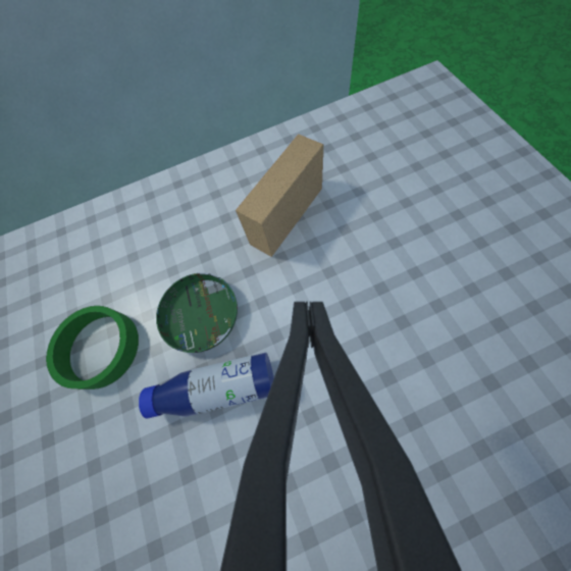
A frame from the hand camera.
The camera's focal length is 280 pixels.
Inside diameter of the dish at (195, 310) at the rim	3.6 inches
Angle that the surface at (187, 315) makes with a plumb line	90°
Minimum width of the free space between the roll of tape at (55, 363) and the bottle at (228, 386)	1.7 inches
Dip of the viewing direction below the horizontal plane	68°
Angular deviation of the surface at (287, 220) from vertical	0°
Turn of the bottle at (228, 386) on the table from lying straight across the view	12°
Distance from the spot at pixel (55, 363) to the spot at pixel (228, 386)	8.1 inches
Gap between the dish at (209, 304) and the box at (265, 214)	2.3 inches
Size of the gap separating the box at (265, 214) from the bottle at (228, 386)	4.7 inches
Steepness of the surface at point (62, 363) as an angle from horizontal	90°
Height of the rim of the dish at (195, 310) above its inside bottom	0.6 inches
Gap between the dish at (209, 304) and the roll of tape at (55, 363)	1.2 inches
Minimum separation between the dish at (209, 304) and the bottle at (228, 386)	0.7 inches
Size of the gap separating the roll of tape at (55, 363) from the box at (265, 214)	6.7 inches
